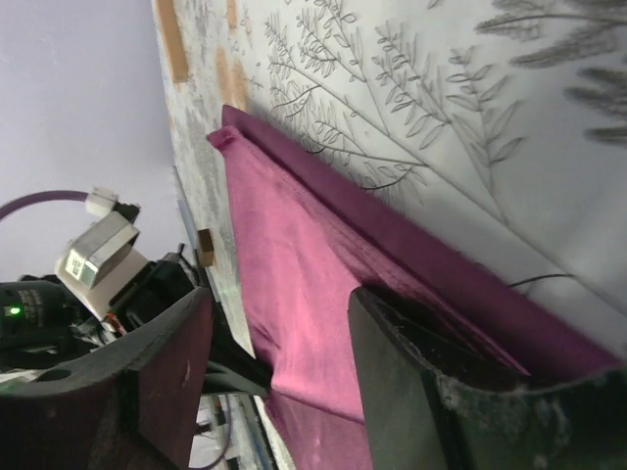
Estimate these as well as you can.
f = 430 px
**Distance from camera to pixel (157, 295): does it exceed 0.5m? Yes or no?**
no

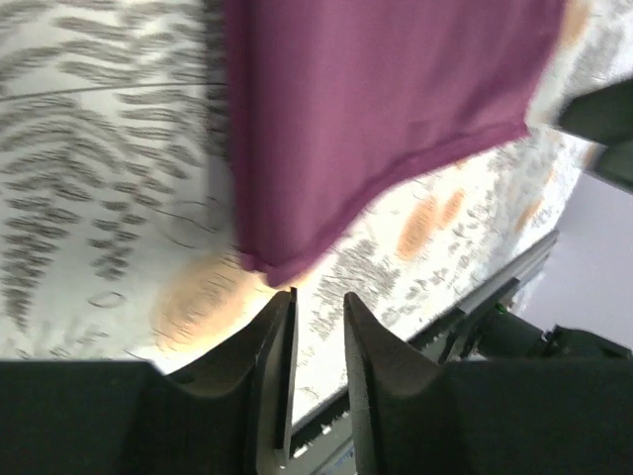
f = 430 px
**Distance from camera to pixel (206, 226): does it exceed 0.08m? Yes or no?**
yes

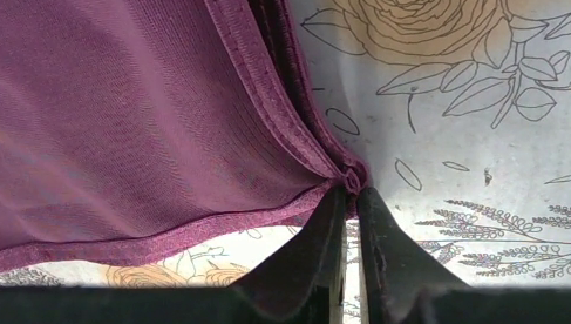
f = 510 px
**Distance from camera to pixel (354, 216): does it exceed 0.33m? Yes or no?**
no

